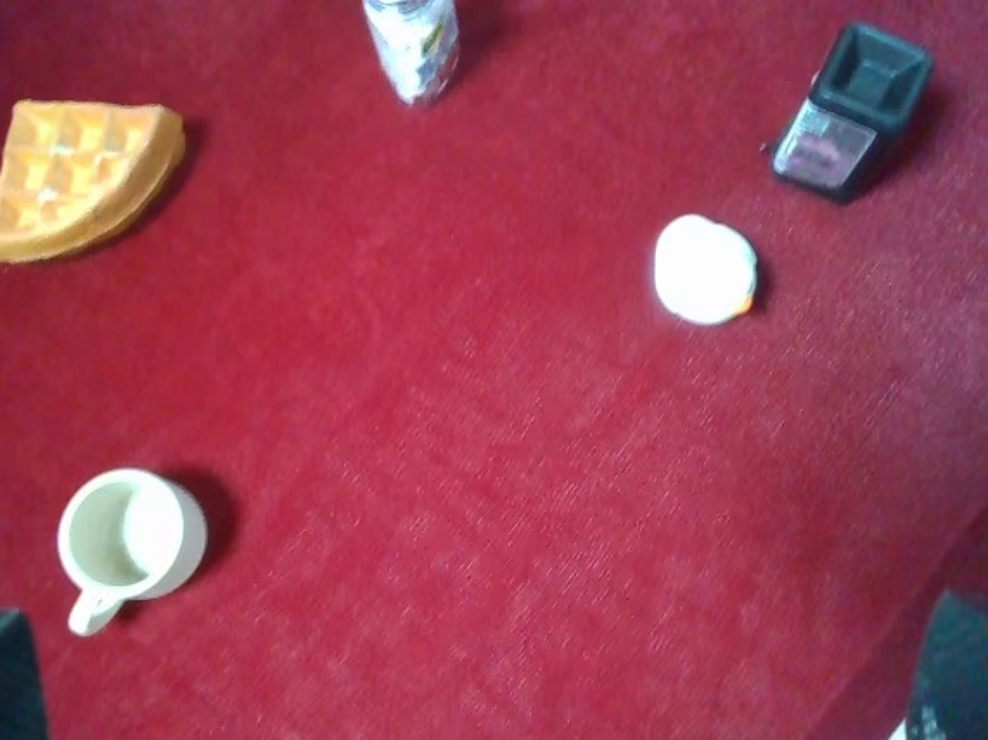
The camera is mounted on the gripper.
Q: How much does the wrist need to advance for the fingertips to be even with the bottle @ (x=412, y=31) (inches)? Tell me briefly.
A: About 15.3 inches.
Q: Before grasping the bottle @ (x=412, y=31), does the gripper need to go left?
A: yes
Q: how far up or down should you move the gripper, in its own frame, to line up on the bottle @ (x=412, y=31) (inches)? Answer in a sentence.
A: Shift 2.0 inches up to line up.
